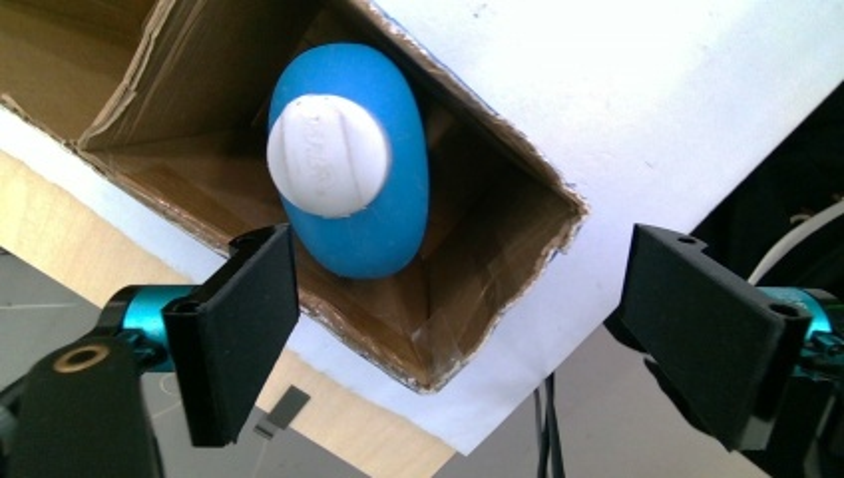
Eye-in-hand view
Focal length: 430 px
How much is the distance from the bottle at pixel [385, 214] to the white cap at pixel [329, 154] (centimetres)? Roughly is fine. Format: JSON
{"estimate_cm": 4}
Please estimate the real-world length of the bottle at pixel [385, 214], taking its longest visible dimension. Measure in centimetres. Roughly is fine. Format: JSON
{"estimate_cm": 8}
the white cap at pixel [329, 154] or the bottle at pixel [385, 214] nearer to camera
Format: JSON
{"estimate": "white cap"}
